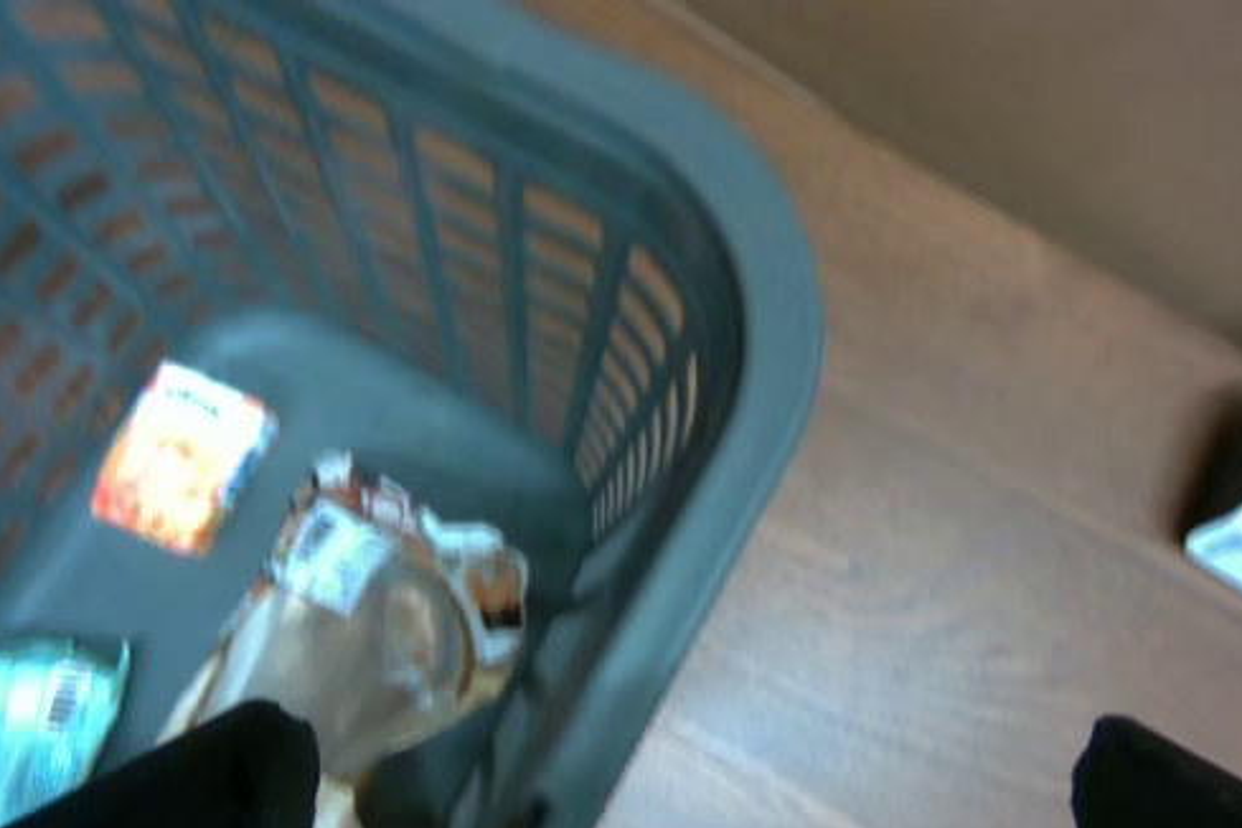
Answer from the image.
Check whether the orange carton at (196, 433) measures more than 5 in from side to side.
No

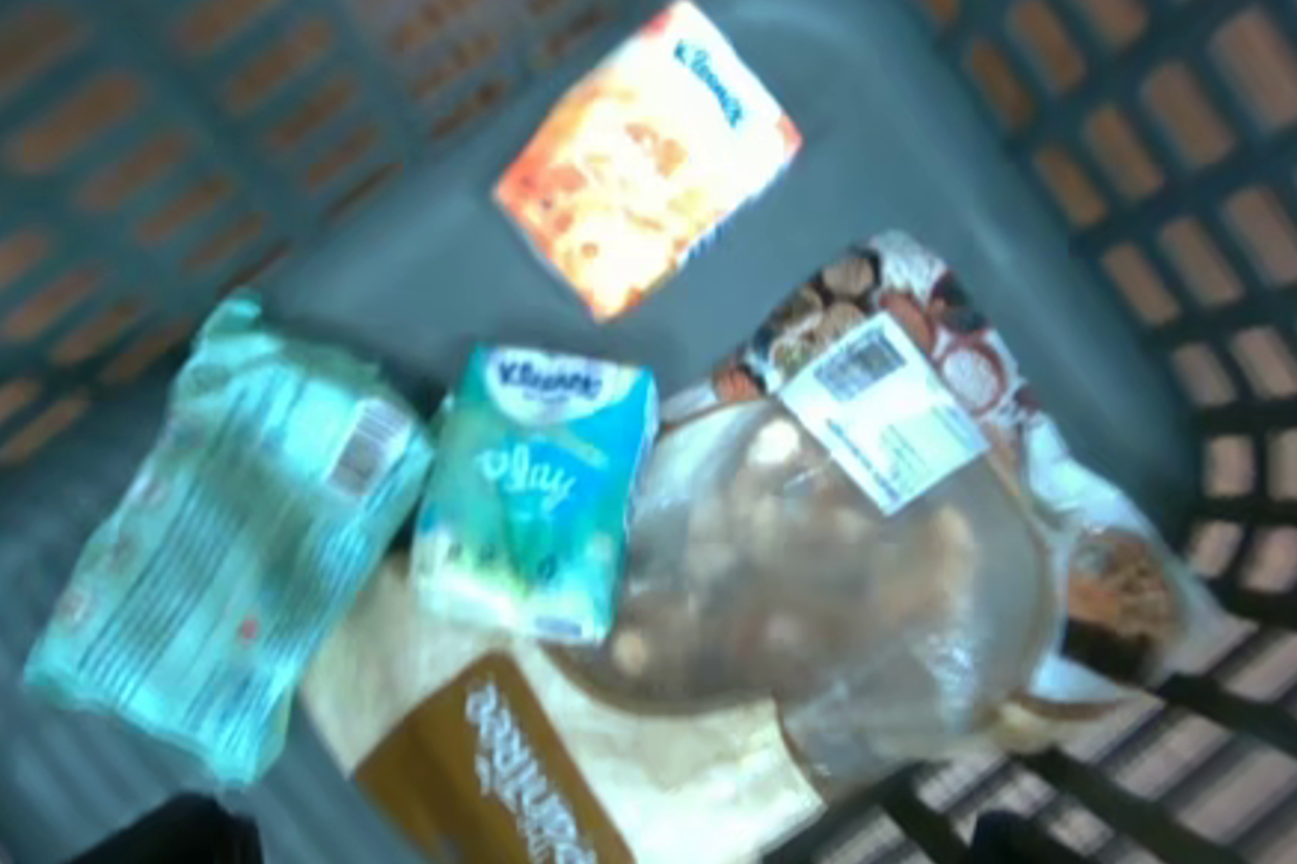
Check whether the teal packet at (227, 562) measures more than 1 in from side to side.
Yes

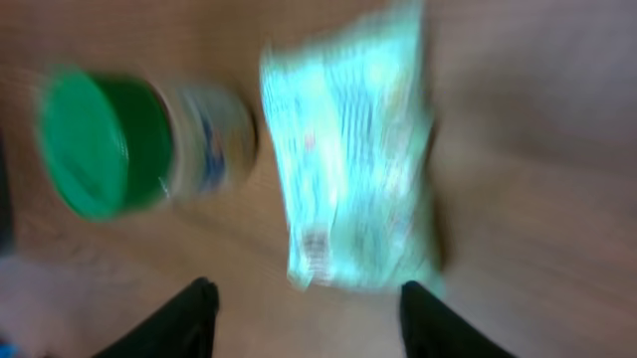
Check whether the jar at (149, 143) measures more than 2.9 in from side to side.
No

